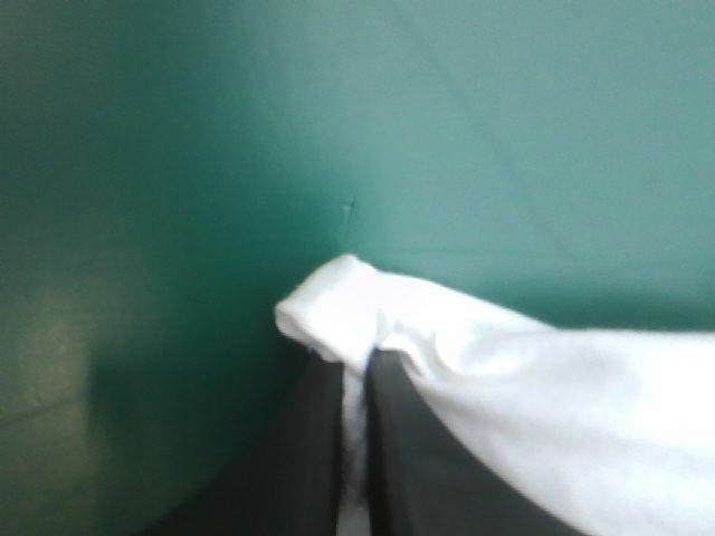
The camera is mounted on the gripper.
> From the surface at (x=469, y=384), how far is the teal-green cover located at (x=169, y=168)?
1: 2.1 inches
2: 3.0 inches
2: 3.0 inches
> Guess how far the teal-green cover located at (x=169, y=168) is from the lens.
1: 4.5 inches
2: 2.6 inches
1: 4.5 inches
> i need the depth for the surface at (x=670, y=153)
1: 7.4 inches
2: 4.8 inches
2: 4.8 inches
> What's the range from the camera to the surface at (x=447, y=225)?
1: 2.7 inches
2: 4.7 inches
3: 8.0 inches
2: 4.7 inches
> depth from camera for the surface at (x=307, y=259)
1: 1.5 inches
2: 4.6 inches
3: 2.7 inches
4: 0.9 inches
2: 4.6 inches
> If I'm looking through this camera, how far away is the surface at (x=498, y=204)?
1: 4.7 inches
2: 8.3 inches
1: 4.7 inches
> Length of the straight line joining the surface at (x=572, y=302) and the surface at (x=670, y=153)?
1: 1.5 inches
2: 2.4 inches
1: 1.5 inches
